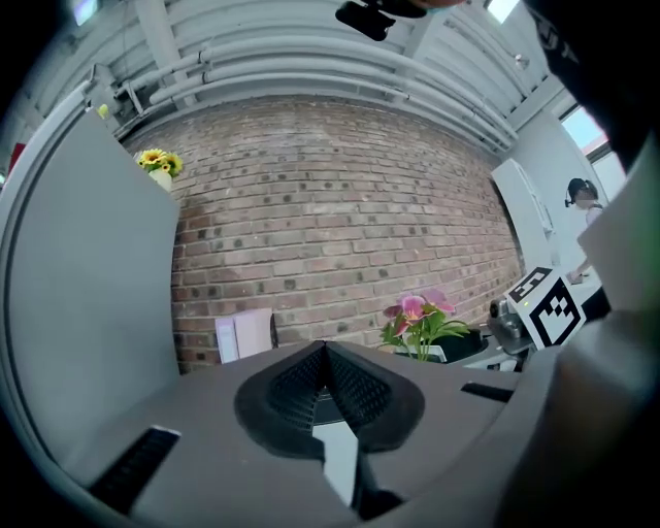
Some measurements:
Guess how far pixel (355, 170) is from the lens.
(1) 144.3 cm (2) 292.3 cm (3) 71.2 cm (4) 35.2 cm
(3)

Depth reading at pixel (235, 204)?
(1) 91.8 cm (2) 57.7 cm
(2)

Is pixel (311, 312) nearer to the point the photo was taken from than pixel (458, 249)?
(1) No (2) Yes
(2)

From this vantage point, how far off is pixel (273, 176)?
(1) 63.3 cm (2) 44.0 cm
(1)

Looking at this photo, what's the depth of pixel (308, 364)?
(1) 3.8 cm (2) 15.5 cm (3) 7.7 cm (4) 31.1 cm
(3)

